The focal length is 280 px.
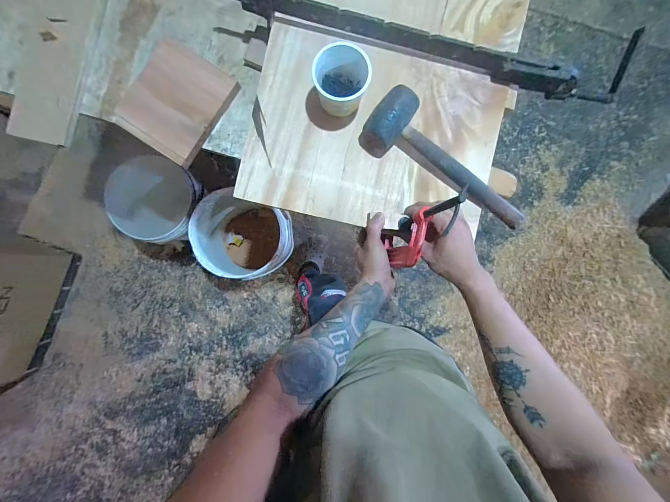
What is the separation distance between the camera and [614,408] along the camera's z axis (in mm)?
1198

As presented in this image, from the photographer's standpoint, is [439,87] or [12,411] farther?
[12,411]

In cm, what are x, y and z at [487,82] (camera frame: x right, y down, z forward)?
(28.8, -32.0, 53.8)

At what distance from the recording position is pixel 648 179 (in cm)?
141.4

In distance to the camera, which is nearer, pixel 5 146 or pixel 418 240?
pixel 418 240

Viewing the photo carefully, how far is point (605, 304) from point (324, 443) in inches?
60.65

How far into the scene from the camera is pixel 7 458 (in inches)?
50.10

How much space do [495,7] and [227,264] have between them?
1129mm

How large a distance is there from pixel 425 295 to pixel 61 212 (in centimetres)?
181.2

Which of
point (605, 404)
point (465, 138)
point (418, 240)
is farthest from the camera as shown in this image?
point (605, 404)

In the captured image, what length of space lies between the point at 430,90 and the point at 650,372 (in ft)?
5.42

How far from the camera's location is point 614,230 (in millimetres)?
1348

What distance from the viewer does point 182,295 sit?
1349mm

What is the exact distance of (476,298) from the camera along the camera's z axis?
43.4cm

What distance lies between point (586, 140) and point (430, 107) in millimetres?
1382

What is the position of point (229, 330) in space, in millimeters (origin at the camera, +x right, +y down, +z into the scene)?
(-503, 379, 1348)

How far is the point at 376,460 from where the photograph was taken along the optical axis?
24.9cm

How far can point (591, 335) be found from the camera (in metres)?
1.22

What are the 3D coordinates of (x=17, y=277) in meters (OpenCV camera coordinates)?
(-1.294, 0.107, 1.156)

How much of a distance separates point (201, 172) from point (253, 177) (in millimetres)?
624

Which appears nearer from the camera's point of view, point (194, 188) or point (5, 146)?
point (194, 188)

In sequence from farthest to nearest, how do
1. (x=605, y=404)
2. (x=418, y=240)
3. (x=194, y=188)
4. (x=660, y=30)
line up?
(x=660, y=30) → (x=605, y=404) → (x=194, y=188) → (x=418, y=240)

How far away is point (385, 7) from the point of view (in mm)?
529
